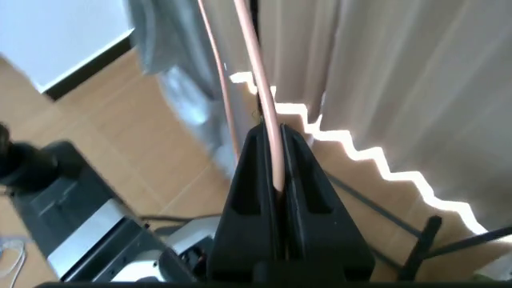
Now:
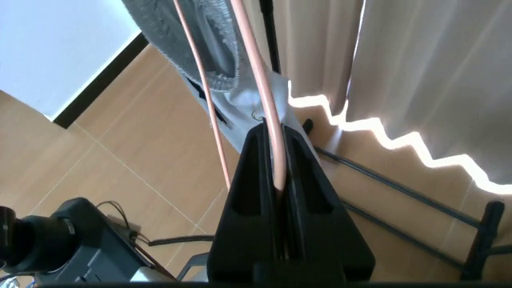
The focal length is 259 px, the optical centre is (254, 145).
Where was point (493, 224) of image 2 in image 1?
[430, 235]
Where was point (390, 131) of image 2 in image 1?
[357, 144]
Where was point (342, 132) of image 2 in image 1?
[314, 141]
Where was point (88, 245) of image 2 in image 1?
[66, 177]
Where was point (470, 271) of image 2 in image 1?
[406, 273]
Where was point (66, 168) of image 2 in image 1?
[48, 138]
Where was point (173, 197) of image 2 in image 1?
[149, 178]
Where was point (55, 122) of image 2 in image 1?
[46, 94]
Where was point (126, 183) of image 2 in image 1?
[105, 160]
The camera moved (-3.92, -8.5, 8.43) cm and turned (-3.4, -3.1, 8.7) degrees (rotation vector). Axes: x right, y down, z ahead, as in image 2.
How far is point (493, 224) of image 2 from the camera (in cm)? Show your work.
In image 1: (430, 235)
Lens distortion: small
Corrected for the turn = (430, 235) rotated by (3.4, 3.1, -8.7) degrees = (459, 192)
Shift in x = 459 - 493 = -34 px
Pixels from centre = 459 - 254 = 205 px
Depth = (focal length * move right - pixels from centre * move ahead) / shift = (259 * (-3.92) - 205 * 8.43) / (-34) = (-1015.28 - 1728.15) / (-34) = -2743.43 / (-34) = 80.7 cm
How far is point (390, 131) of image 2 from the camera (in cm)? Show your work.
In image 1: (357, 144)
Lens distortion: small
Corrected for the turn = (357, 144) rotated by (3.4, 3.1, -8.7) degrees = (371, 111)
Shift in y = 111 - 131 = -20 px
Pixels from centre = 111 - 145 = -34 px
Depth = (focal length * move down - pixels from centre * move ahead) / shift = (259 * (-8.5) - (-34) * 8.43) / (-20) = (-2201.5 - (-286.62)) / (-20) = -1914.88 / (-20) = 95.7 cm
